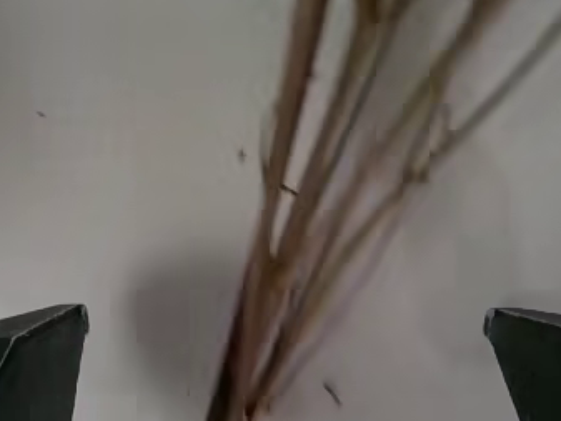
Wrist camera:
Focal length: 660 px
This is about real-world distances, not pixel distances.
<question>Calculate the distance from pixel (225, 343) to pixel (153, 187).</question>
<answer>About 32 mm</answer>
<question>What's the distance to pixel (258, 248) from the camera position?</question>
<answer>About 113 mm</answer>
<question>what depth is pixel (415, 371) at</question>
<answer>About 114 mm</answer>
<question>What's the as-the-crow-flies distance from pixel (238, 158) to pixel (258, 248)?</question>
<answer>About 17 mm</answer>
<question>Distance of pixel (225, 343) from the lens?</question>
<answer>About 116 mm</answer>
